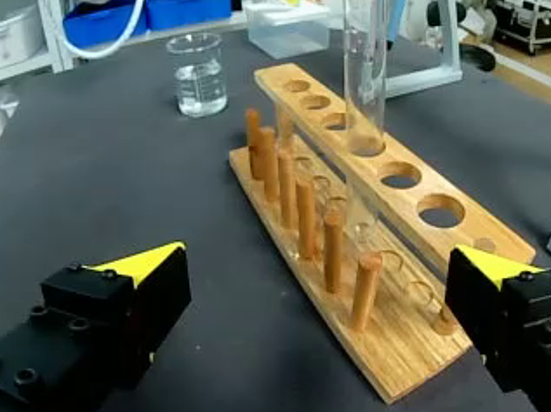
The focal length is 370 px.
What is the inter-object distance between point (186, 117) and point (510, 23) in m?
3.248

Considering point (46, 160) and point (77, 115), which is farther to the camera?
point (77, 115)

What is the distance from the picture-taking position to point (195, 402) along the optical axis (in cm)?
17.8

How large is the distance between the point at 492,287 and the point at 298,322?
14.8 centimetres

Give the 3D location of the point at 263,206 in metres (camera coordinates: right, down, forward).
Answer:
(-0.009, 0.000, 0.271)

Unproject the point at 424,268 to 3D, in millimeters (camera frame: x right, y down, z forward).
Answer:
(90, 42, 214)

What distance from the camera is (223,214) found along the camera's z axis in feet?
0.945

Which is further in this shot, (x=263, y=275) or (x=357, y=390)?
(x=263, y=275)

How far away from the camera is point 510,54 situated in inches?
96.00

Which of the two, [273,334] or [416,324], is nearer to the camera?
[416,324]

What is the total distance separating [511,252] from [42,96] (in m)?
0.648

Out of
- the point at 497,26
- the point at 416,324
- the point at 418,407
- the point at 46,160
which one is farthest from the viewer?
the point at 497,26

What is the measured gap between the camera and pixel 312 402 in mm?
174

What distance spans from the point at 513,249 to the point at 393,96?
0.325 metres

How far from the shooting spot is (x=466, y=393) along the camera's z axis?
16.0cm

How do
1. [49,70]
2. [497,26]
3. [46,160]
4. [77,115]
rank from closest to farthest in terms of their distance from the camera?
[46,160]
[77,115]
[49,70]
[497,26]

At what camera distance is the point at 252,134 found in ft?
0.848

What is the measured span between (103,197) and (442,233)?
11.19 inches

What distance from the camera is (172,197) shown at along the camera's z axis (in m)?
0.307

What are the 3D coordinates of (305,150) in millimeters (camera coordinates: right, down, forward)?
(26, -49, 319)

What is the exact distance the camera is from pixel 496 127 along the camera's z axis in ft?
1.113

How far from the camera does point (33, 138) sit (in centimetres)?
40.5

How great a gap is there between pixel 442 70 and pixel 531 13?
2905mm
